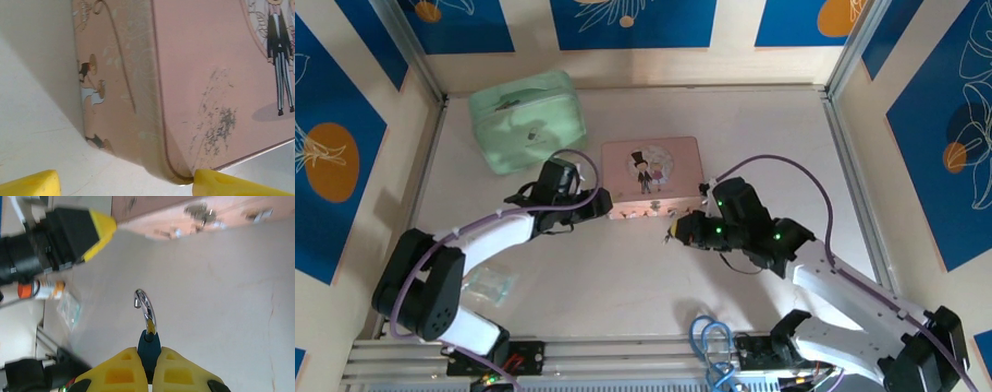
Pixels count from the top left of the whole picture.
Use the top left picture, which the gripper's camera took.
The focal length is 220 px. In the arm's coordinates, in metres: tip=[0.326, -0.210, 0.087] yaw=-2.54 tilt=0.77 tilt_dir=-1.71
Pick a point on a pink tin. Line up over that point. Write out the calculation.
Pink tin: at (207, 47)
Spot straight below the gripper: (70, 157)
Error right in the picture: about 0.034 m
Error up in the picture: about 0.058 m
Picture right, in the arm's axes = (cos(yaw), sin(yaw)) = (cos(-2.54), sin(-2.54)) = (-0.824, -0.566)
Picture up, in the arm's axes = (-sin(yaw), cos(yaw)) = (0.566, -0.824)
Move = error right * picture right + error up * picture up = 0.034 * (-0.824, -0.566) + 0.058 * (0.566, -0.824) = (0.005, -0.067) m
Goal = tip + move = (0.326, -0.210) + (0.005, -0.067) = (0.331, -0.277) m
Distance to move = sqrt(0.005^2 + (-0.067)^2) = 0.067 m
Lined up before the move (within 0.02 m)? 0.067 >= 0.02, so no
